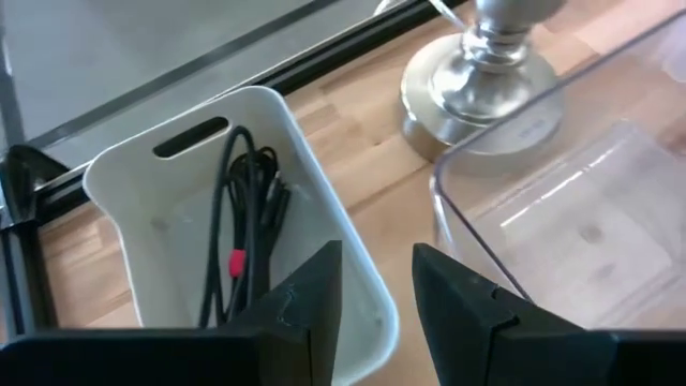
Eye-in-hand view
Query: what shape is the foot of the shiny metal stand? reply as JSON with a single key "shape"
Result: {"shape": "round"}
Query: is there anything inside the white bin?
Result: Yes, black cables
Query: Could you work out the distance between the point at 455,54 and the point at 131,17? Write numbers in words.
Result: two hundred centimetres
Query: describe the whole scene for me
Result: A white bin holding black cables and a small pinkish-red item sits on a light wood surface, with a clear plastic container to the right. A shiny silver stand with a round base is behind them, and a black-framed grey panel is at the upper left. The black gripper fingers show along the bottom edge.
